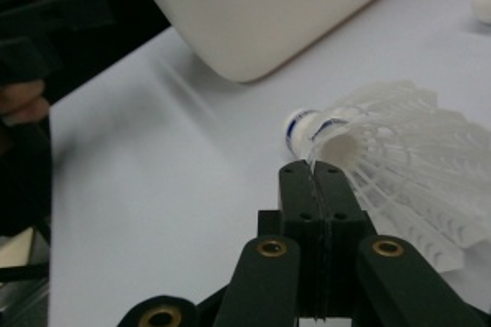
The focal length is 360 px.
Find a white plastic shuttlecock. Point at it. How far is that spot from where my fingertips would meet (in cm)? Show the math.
Where the fingertips would meet: pixel (305, 189), depth ~ 11.2 cm
White plastic shuttlecock: pixel (416, 160), depth ~ 13.2 cm
Ahead = object depth - fingertip depth = 13.2 - 11.2 = 2.0 cm
Right of the fingertips ~ 4.3 cm
Down from the fingertips ~ -1.0 cm
Total distance = sqrt(ahead**2 + right**2 + down**2) = sqrt(2.0**2 + 4.3**2 + (-1.0)**2) = 4.8 cm
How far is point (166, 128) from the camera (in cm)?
28.4
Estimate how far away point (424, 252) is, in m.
0.104
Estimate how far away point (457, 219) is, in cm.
11.0
